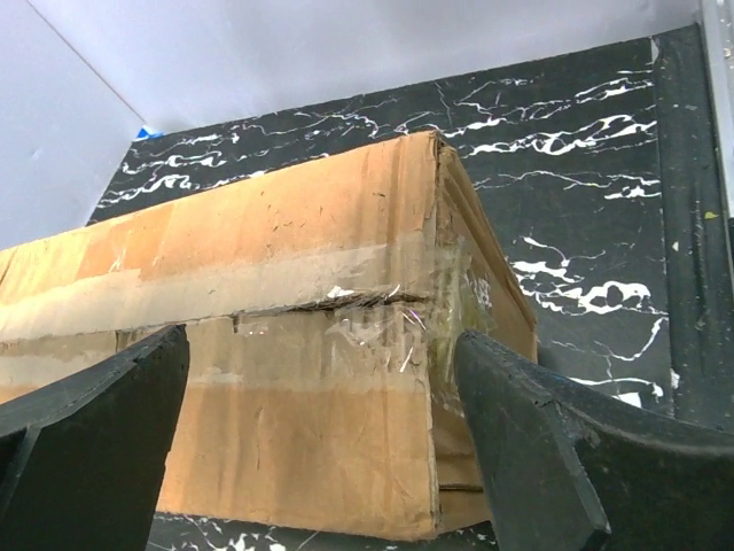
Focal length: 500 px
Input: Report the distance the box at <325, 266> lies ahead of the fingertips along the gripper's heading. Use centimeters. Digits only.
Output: 3
